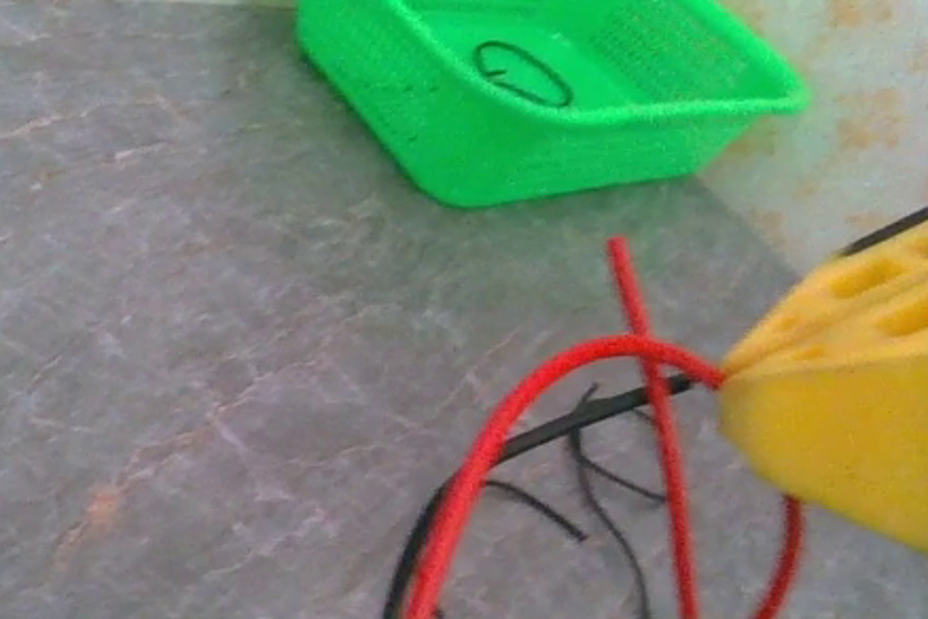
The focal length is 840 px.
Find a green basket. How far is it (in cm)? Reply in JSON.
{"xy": [520, 51], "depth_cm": 69.6}
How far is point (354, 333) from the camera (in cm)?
41.3
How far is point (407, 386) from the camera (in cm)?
40.3
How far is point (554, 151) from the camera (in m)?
0.477
